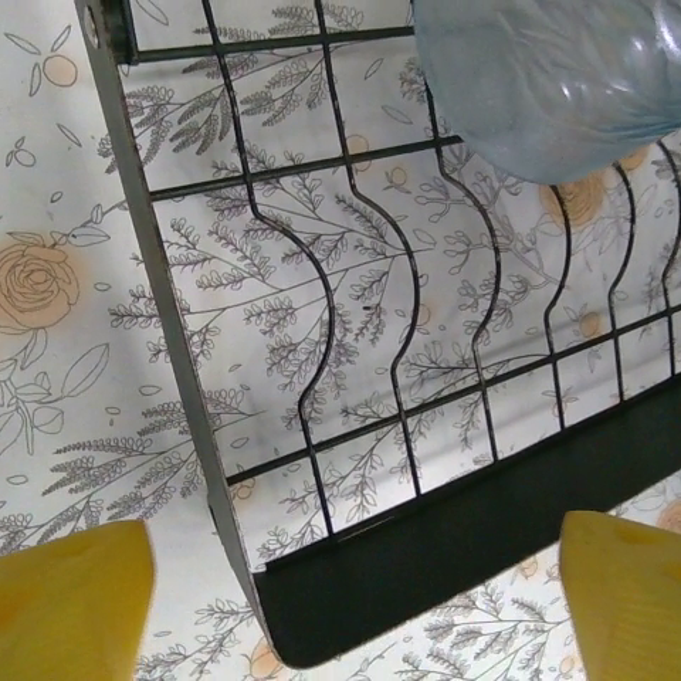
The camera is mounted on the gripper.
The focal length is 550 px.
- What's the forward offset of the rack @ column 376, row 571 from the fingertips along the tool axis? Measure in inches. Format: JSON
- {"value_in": 2.1}
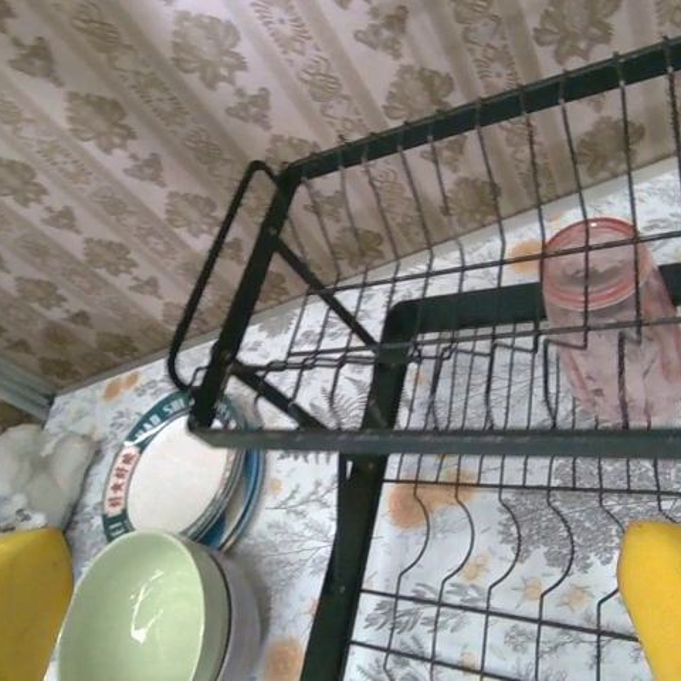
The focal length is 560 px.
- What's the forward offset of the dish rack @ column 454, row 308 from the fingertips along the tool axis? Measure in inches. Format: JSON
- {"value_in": 15.4}
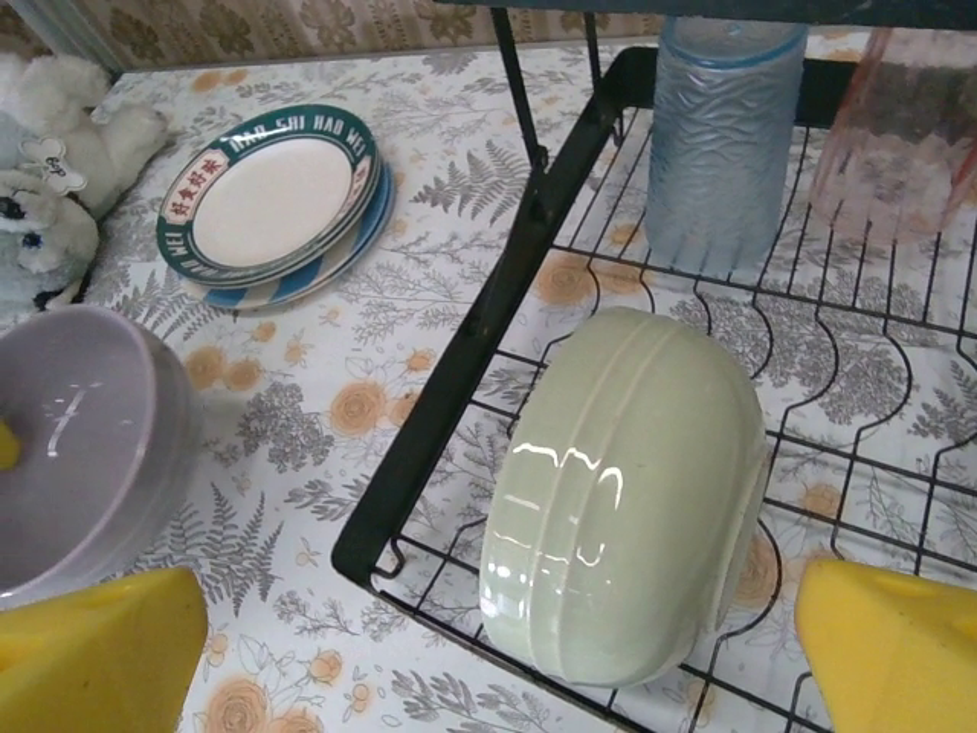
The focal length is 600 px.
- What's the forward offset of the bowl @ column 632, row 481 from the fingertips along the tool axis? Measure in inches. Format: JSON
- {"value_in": 3.2}
